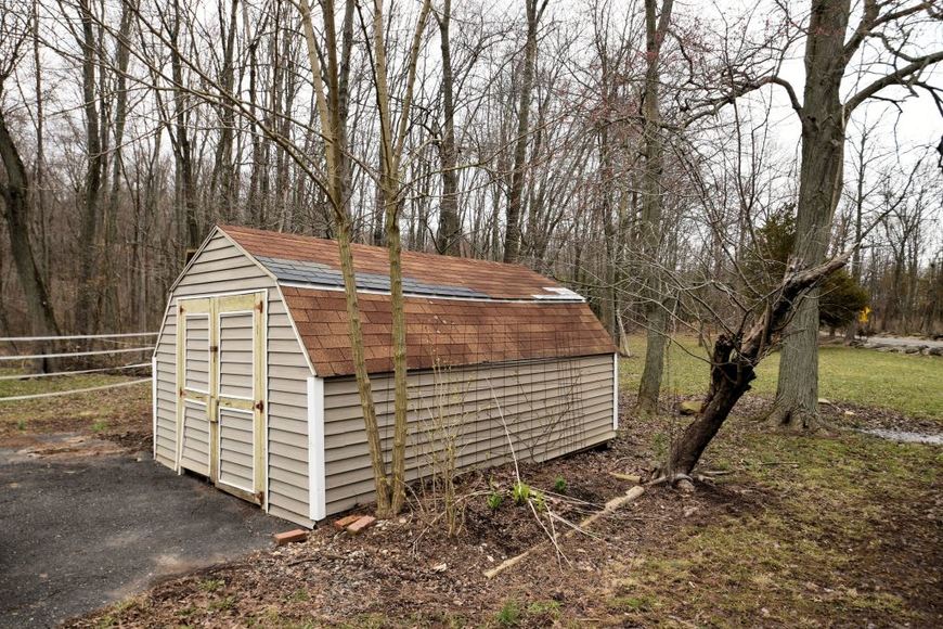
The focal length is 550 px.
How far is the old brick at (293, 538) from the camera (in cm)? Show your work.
Edges: (274, 539), (308, 533)
Physical size: about 25.4 cm
Apparent size = sqrt((308 - 274)^2 + (539 - 533)^2) = 35 px
Depth = focal length * physical size / apparent size = 550 * 25.4 / 35 = 399.1 cm
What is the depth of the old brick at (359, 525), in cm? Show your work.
Edges: (348, 533), (373, 516)
Physical size: about 23.0 cm
Apparent size = sqrt((373 - 348)^2 + (533 - 516)^2) = 30 px
Depth = focal length * physical size / apparent size = 550 * 23.0 / 30 = 421.7 cm
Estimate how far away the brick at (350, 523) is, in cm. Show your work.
Edges: (333, 523), (366, 523)
Physical size: about 25.8 cm
Apparent size = 366 - 333 = 33 px
Depth = focal length * physical size / apparent size = 550 * 25.8 / 33 = 430.0 cm
